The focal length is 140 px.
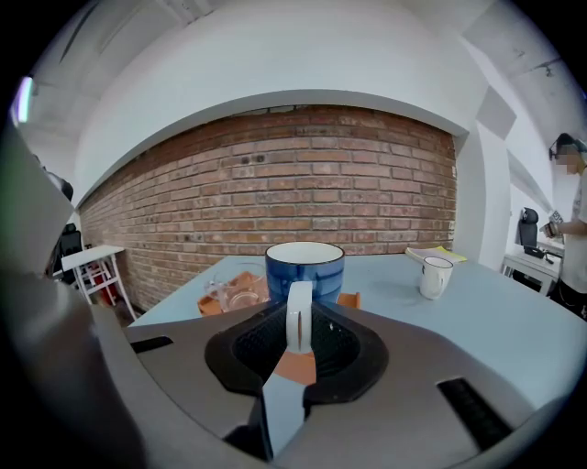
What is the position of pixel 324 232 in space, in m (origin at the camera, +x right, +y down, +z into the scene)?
(0.106, -0.011, 0.590)

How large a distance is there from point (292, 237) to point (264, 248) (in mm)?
138

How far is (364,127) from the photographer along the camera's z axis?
1.605 ft

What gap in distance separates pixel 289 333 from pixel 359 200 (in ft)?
1.89

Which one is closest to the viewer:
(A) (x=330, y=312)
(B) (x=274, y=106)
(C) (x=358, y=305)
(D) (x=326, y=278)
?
(A) (x=330, y=312)

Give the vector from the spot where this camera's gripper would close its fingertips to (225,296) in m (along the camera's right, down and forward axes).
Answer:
(-0.114, 0.048, 0.093)

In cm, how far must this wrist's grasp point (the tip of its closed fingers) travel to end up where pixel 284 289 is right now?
1.0

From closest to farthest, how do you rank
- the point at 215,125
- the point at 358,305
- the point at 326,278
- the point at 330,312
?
the point at 330,312, the point at 326,278, the point at 358,305, the point at 215,125

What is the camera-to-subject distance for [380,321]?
0.232ft

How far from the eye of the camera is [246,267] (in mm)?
507

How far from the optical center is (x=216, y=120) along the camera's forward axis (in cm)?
51.1

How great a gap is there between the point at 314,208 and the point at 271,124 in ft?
1.40

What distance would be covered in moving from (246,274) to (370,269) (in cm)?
40.9

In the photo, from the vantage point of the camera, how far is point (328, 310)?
0.285 ft

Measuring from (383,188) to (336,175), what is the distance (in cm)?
22.1

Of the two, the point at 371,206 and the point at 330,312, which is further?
the point at 371,206

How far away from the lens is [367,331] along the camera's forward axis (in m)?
0.06

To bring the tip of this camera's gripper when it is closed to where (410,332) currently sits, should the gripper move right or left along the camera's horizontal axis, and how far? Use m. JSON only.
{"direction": "right", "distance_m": 0.067}

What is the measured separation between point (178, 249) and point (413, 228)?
4.165 ft

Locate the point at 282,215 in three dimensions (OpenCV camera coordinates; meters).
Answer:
(-0.076, -0.082, 0.588)

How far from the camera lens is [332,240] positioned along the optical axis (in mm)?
595

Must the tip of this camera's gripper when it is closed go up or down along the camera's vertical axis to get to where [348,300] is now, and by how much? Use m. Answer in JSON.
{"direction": "down", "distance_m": 0.054}

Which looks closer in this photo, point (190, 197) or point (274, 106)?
point (274, 106)

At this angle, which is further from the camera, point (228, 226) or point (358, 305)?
point (228, 226)

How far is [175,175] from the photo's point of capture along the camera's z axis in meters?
0.58

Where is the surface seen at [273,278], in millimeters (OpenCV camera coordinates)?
(-23, 39, 117)

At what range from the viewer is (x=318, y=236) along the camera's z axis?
0.60 m
